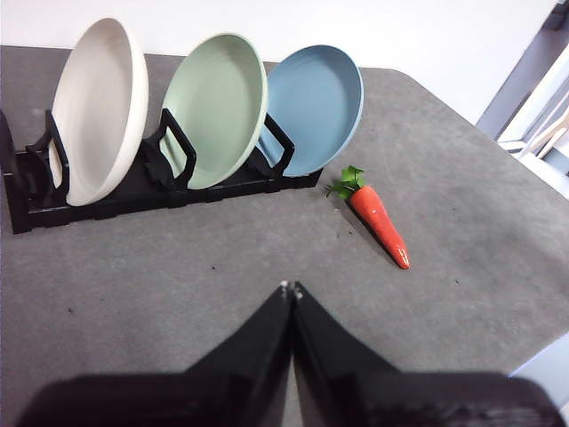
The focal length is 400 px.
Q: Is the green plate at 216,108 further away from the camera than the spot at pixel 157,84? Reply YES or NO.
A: NO
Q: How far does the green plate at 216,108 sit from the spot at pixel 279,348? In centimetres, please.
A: 48.3
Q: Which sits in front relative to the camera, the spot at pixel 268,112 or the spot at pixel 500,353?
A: spot at pixel 500,353
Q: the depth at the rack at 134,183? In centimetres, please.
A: 51.9
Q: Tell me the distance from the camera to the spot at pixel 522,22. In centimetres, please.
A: 136.6
